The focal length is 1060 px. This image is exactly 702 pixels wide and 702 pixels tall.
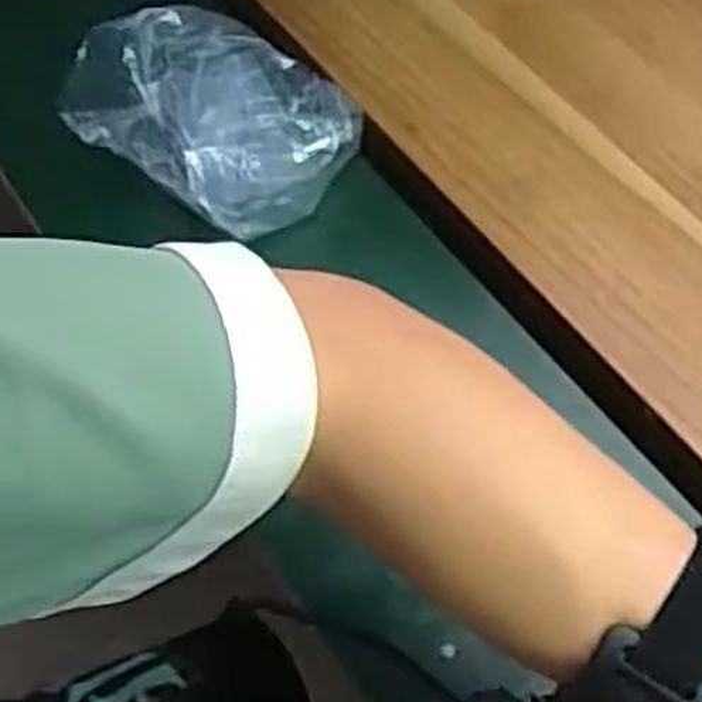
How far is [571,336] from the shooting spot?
0.511m

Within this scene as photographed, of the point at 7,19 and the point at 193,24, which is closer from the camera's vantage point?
the point at 193,24

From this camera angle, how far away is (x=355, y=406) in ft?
1.026

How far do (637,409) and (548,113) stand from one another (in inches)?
6.89

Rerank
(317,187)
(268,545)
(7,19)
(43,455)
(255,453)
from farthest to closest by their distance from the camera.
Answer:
(7,19) → (317,187) → (268,545) → (255,453) → (43,455)

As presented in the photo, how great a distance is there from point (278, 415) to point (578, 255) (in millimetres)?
263

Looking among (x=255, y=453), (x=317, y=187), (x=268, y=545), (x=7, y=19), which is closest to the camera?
(x=255, y=453)

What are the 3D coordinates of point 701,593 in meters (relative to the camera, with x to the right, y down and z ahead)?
(0.102, 0.070, 0.303)

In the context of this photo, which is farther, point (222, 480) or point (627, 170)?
point (627, 170)

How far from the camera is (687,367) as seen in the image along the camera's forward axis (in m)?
0.487

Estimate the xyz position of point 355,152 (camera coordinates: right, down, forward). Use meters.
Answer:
(0.003, -0.109, 0.579)

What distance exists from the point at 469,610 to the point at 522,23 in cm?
39.5

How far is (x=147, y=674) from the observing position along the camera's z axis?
637 mm

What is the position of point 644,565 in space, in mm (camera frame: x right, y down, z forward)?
(84, 62, 301)

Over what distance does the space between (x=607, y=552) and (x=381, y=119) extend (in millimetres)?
332

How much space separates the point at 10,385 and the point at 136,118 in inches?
13.84

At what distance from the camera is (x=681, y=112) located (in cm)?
55.9

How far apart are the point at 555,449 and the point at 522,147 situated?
27.0cm

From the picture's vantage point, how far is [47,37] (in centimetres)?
75.0

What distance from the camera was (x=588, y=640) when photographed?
303 mm

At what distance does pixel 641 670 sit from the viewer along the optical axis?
297 millimetres

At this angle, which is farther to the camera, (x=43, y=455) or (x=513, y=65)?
(x=513, y=65)

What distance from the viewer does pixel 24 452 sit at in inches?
10.82
